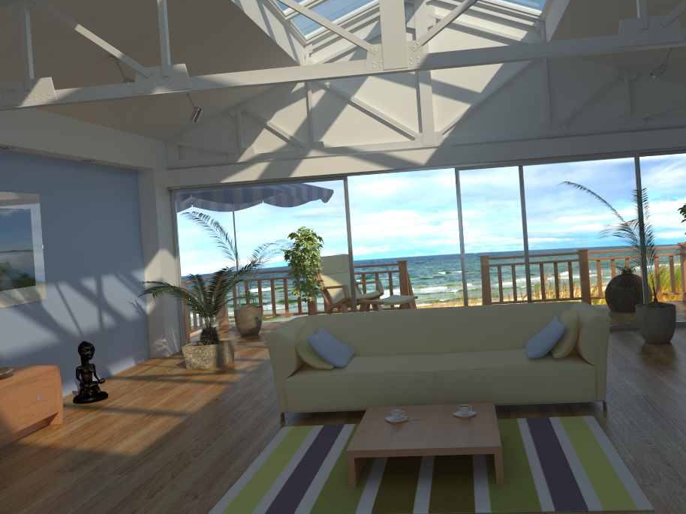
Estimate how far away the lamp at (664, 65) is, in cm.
625.0
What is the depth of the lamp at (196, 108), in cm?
678.2
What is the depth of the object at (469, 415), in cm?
393.4
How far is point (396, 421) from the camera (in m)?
3.918
